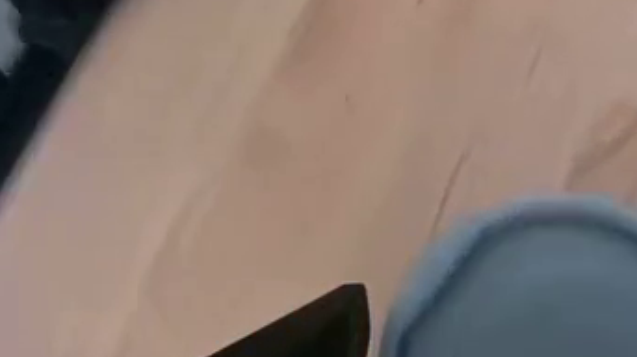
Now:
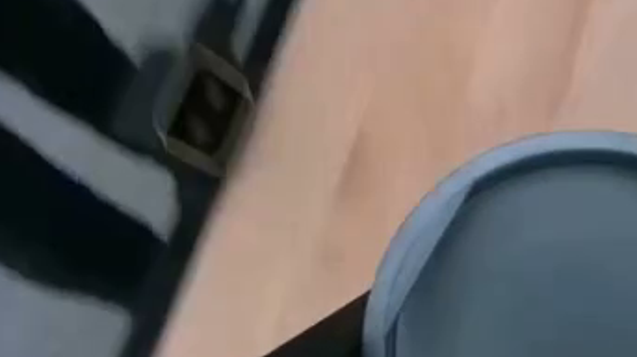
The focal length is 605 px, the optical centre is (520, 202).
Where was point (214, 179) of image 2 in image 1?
[84, 12]
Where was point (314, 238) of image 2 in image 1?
[237, 128]
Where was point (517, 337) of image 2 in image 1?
out of view
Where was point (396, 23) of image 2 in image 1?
out of view
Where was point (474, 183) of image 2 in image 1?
moved
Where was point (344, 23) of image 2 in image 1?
out of view
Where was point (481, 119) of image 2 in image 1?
out of view
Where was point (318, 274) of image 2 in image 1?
[236, 184]
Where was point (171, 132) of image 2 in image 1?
out of view
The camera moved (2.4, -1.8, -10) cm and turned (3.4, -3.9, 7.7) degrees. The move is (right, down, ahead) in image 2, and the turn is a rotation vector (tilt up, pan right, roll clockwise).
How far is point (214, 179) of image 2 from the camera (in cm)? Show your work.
Match in image 1: (84, 12)
Lens distortion: small
Corrected for the turn = (84, 12) rotated by (-3.4, 3.9, -7.7) degrees = (131, 112)
Shift in x = 131 - 214 = -83 px
Pixels from centre = 131 - 520 = -389 px
Depth = (focal length * move right - pixels from centre * move ahead) / shift = (605 * 2.4 - (-389) * (-10)) / (-83) = (1452 - 3890) / (-83) = -2438 / (-83) = 29.4 cm
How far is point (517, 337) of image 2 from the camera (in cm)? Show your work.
Match in image 1: out of view, so can't triangulate
Depth by eye ≈ 9.6 cm
